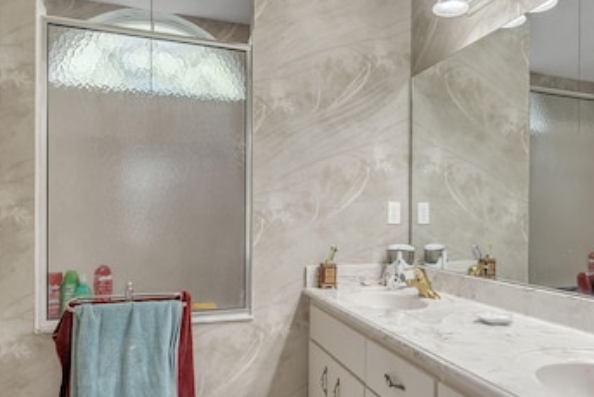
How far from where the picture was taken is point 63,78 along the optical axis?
7.16 feet

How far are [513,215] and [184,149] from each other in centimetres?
148

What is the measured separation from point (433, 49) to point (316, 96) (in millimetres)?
631

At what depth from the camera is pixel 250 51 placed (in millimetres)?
2346

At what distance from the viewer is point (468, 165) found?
2112 millimetres

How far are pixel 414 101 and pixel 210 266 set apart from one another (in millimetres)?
1344

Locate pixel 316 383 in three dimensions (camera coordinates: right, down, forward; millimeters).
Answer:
(97, 865, 2177)

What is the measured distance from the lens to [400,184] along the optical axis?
250 centimetres

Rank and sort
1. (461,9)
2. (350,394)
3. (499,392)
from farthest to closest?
1. (461,9)
2. (350,394)
3. (499,392)

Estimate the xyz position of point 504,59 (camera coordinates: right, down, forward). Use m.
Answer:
(0.85, -0.56, 1.87)

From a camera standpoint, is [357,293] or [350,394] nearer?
[350,394]

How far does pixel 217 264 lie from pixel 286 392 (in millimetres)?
717

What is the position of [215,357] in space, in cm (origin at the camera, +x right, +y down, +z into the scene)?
(-37, 75, 224)

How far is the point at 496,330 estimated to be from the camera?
140cm

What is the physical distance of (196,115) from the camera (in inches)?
90.9

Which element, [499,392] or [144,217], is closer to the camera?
[499,392]

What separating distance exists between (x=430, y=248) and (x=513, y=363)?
1.29 metres

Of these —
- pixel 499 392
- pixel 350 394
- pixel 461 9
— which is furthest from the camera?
pixel 461 9

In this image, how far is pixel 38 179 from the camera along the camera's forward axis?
6.87 feet

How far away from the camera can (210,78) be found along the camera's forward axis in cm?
233

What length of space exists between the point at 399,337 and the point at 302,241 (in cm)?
107

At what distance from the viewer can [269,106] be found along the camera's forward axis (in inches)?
91.9
